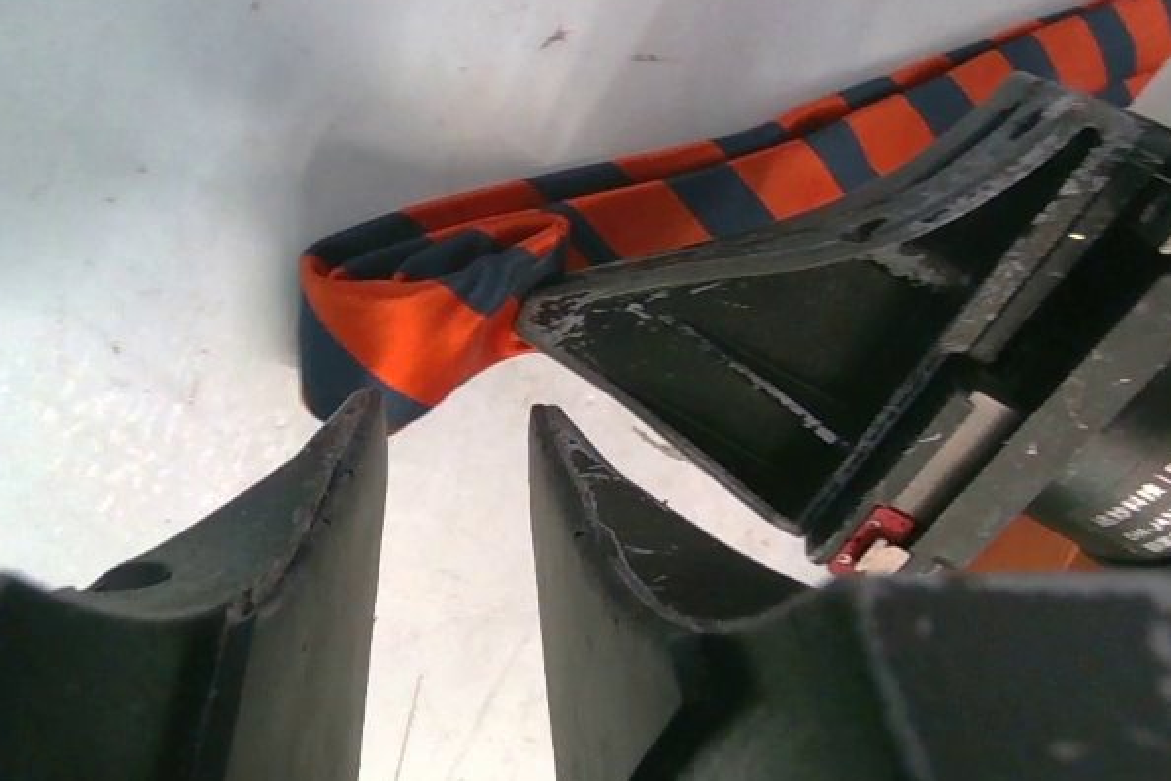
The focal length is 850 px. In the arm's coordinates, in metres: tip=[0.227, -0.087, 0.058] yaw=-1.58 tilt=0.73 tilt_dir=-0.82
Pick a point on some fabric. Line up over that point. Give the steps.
Fabric: pixel (418, 281)
Where the gripper would land: (377, 365)
Offset right in the picture ≈ 0.013 m
Offset up in the picture ≈ 0.014 m
Picture right, in the arm's axes = (cos(yaw), sin(yaw)) = (cos(-1.58), sin(-1.58)) = (-0.009, -1.000)
Picture up, in the arm's axes = (-sin(yaw), cos(yaw)) = (1.000, -0.009)
Move = offset right × picture right + offset up × picture up = 0.013 × (-0.009, -1.000) + 0.014 × (1.000, -0.009) = (0.014, -0.013) m
New position = tip + move = (0.227, -0.087) + (0.014, -0.013) = (0.241, -0.100) m
Distance to move = √(0.014² + (-0.013)²) = 0.019 m
Lined up already (within 0.02 m)? 0.019 < 0.02, so yes
